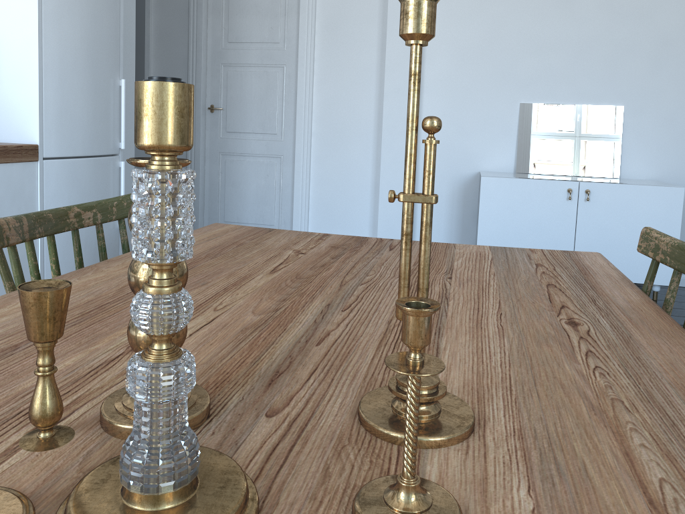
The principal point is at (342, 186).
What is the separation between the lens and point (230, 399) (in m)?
0.60

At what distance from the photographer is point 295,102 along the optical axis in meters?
4.67

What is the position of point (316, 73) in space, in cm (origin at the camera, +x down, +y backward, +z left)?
(-88, -455, 20)

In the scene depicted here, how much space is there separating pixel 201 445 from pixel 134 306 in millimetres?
190

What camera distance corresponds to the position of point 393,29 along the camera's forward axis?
4.21m

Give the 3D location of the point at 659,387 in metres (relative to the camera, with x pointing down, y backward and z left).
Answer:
(0.23, -0.66, -0.36)

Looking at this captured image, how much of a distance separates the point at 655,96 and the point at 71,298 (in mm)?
4149

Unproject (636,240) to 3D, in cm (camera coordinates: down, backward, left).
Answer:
(33, -364, -182)

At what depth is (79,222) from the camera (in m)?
1.23

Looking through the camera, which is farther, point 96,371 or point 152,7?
point 152,7

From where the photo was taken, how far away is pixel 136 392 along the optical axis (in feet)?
1.28

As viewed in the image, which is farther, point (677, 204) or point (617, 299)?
point (677, 204)

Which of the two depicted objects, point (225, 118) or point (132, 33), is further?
point (225, 118)

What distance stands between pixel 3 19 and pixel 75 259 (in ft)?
5.91

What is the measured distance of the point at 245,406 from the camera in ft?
1.93

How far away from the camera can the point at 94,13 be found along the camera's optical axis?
9.23 feet

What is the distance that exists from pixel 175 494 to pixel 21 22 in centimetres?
261

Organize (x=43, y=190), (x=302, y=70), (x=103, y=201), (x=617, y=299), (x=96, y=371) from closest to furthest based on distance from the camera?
(x=96, y=371) → (x=617, y=299) → (x=103, y=201) → (x=43, y=190) → (x=302, y=70)

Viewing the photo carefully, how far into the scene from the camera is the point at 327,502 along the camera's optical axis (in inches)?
17.4

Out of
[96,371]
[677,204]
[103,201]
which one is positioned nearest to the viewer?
[96,371]

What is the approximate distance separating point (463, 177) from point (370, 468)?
4005 mm

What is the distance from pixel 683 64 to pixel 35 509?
4.52 meters

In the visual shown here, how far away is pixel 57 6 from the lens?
2580mm
